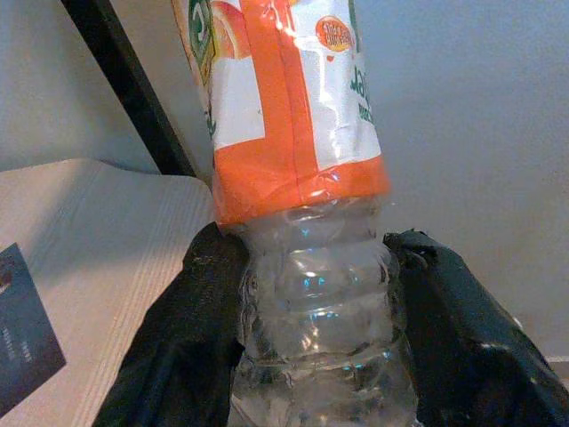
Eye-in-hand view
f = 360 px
1. between the spot at (532, 32) and the spot at (233, 165) which is further from camera
spot at (532, 32)
2. Along the viewing direction, how far away is the spot at (86, 357)? I need it in inches.
7.4
3. How far is the spot at (450, 334) located from the spot at (377, 169)? I need it in inches.
1.4
4. Depth of the spot at (450, 334) from the viewer? I need it in inches.
2.5
5. What's the range from the camera to the spot at (324, 238)? I need it in inches.
3.1
6. How far from the camera would you say the spot at (280, 229) is? I need it in inches.
3.1
7. How far into the scene is the spot at (377, 169), counting from the camera? I need it in inches.
3.2
